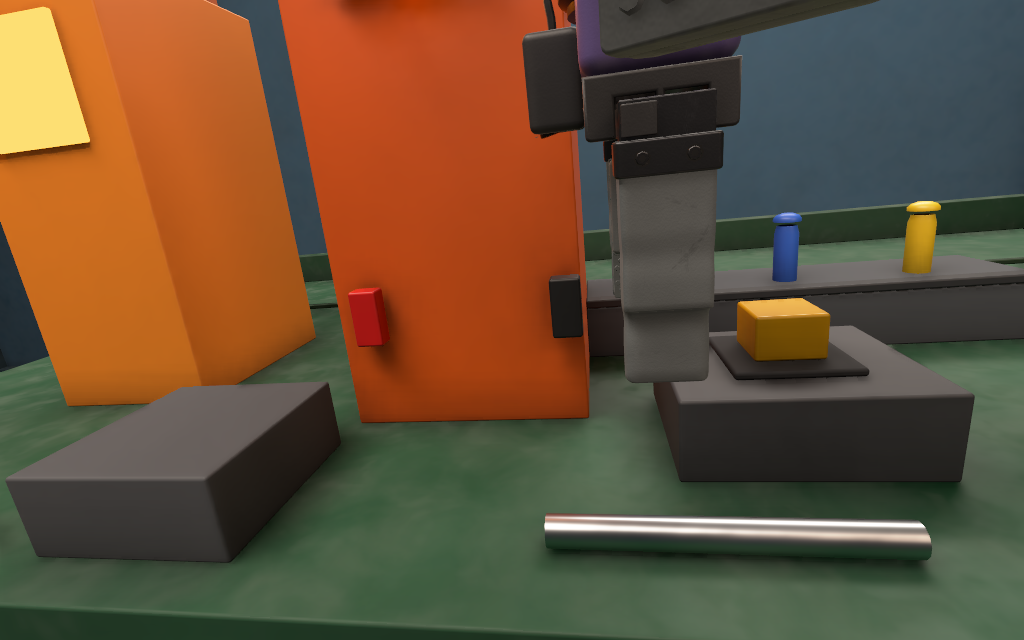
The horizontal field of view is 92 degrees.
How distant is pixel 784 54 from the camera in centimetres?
227.7

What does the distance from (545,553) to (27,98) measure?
0.536m

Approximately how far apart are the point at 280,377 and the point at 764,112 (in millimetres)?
2556

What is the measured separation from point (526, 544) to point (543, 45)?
0.724 ft

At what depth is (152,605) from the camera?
0.229 m

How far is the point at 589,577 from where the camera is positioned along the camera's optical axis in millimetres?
220

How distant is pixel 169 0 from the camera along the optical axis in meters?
0.454

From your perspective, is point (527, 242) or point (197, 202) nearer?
point (527, 242)

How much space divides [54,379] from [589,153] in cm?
233.0

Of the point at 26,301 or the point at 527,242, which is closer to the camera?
the point at 527,242

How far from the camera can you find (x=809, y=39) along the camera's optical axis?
7.371 ft

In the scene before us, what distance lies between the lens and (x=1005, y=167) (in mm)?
2270

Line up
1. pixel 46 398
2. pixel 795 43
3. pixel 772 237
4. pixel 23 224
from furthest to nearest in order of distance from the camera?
pixel 795 43, pixel 772 237, pixel 46 398, pixel 23 224

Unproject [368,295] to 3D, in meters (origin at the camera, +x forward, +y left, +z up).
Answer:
(0.340, 0.098, 0.017)

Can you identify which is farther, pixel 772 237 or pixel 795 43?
pixel 795 43

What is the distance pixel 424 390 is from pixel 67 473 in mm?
204

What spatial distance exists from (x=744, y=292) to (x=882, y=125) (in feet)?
8.345

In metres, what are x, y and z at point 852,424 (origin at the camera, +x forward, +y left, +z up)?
(0.255, -0.175, -0.054)

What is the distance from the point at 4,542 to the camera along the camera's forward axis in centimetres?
28.8

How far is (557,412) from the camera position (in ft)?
1.197

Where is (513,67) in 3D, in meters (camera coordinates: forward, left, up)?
(0.305, -0.001, 0.156)

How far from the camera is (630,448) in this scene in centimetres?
31.9

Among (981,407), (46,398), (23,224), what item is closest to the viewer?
(981,407)
